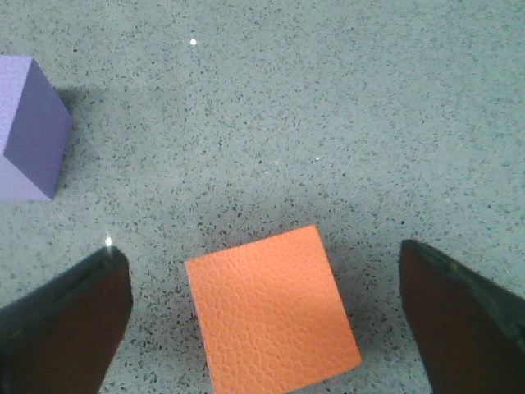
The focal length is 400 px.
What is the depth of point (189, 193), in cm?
24.8
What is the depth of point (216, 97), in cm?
27.9
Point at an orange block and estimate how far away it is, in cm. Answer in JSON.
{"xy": [277, 336], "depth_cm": 15.5}
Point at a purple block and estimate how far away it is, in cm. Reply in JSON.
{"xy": [35, 118], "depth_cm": 21.4}
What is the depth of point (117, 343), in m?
0.095
